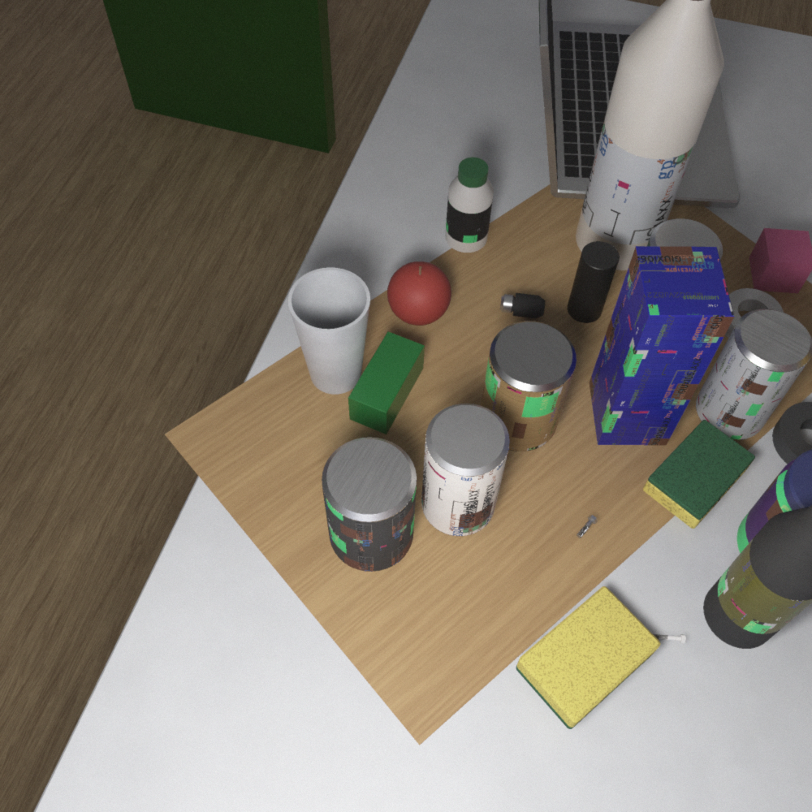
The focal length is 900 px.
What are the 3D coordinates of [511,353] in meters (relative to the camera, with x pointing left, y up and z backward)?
(-0.089, 0.044, -0.760)

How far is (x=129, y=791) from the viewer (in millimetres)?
675

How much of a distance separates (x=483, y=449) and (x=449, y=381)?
190mm

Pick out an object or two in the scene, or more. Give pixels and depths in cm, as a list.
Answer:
- cube (781, 261): 90.5 cm
- bolt (587, 525): 79.0 cm

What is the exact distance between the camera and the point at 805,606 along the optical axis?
66.1cm

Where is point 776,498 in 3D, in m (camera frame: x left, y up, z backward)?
(-0.291, -0.073, -0.704)

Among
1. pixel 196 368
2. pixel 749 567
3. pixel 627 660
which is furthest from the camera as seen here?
pixel 196 368

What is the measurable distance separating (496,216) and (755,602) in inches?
20.03

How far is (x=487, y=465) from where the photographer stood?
69.0 centimetres

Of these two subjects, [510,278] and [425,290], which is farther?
[510,278]

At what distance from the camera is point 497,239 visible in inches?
38.44

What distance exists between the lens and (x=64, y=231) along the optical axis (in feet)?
6.978

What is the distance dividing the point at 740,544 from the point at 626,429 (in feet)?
0.455

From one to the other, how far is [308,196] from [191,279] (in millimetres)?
367

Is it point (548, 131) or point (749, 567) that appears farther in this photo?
point (548, 131)

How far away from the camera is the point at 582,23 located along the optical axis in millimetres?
1161

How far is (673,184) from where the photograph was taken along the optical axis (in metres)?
0.863

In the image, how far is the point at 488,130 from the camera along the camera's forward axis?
3.506ft
